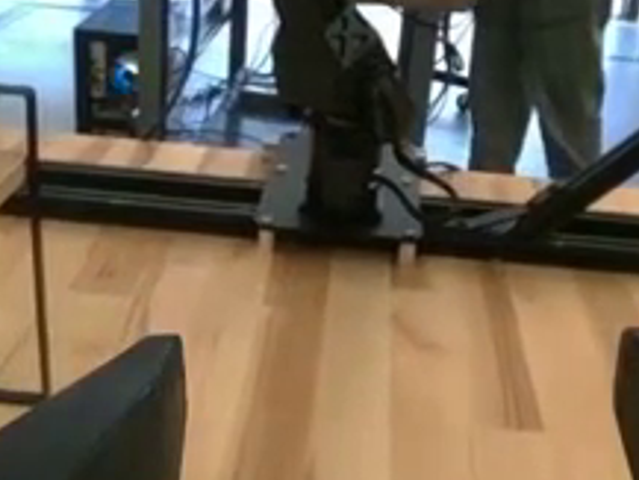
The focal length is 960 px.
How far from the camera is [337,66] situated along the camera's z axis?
66.1 centimetres

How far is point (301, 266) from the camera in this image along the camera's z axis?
0.71m

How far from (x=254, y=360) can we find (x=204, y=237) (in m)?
0.18

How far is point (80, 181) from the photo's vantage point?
0.79m

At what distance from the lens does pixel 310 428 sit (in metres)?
0.54

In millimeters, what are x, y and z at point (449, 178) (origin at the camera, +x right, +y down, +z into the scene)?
(118, -57, 871)

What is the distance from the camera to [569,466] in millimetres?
521

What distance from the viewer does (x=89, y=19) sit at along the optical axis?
2857 millimetres

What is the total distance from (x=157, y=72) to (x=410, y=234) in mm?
1597

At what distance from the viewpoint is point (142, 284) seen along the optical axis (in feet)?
2.19

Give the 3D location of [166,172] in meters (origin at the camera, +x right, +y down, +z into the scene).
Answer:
(-0.130, -0.058, 0.804)

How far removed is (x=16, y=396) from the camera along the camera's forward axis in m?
0.54

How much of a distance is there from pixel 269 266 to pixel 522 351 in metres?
0.20

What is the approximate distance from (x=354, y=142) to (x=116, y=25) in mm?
2253

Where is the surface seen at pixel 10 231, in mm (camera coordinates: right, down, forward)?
(-235, -7, 721)

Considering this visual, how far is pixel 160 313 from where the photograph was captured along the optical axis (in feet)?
2.07

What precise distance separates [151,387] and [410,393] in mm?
494
